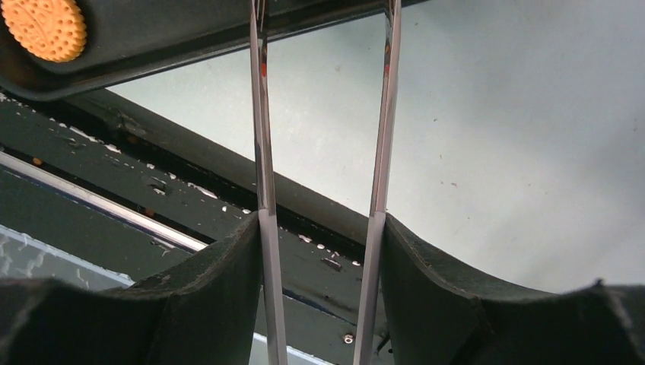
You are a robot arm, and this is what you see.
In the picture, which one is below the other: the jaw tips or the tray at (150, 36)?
The jaw tips
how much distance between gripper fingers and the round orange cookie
21.6 cm
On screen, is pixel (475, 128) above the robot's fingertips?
Yes
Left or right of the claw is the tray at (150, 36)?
Left
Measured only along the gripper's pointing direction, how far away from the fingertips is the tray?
12.7 cm
